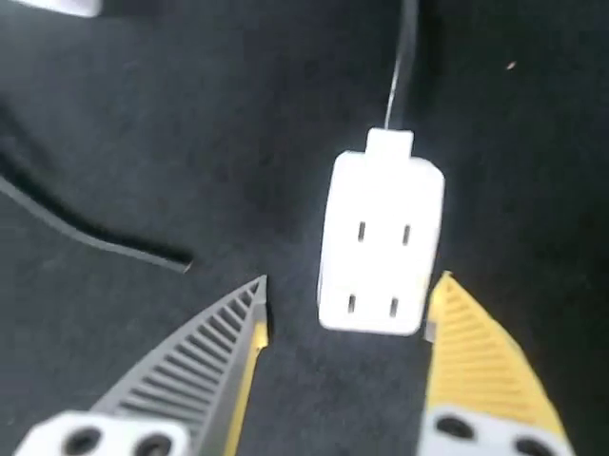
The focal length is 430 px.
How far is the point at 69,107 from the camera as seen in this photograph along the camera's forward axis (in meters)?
0.138

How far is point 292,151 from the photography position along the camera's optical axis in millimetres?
133

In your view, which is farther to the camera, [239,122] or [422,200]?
[239,122]

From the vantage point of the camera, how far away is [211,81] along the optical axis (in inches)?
5.15

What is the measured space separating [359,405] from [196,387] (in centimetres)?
8.5

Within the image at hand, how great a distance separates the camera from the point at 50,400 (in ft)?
0.553

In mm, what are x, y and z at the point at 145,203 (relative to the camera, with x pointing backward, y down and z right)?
(-143, -6, -49)

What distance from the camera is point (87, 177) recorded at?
0.470ft

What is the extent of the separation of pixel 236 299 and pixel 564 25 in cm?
11.4

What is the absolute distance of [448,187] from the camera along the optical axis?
0.131 meters

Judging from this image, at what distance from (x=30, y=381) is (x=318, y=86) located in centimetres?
15.4

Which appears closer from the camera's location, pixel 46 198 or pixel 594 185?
pixel 594 185

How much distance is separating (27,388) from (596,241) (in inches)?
8.13

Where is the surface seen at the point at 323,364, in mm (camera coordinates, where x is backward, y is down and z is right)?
(-151, 49, 10)

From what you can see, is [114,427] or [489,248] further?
[489,248]

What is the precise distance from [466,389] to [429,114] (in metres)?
0.078

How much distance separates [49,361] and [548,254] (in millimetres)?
178

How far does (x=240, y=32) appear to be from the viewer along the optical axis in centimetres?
12.6

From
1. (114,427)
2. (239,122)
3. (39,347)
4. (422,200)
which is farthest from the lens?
(39,347)

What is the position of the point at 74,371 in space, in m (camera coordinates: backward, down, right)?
(-0.164, 0.056, -0.083)

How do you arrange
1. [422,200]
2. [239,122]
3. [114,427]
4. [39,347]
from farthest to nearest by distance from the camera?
[39,347] → [239,122] → [422,200] → [114,427]

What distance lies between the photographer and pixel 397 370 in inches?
5.81

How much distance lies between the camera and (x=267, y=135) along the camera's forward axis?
0.436ft
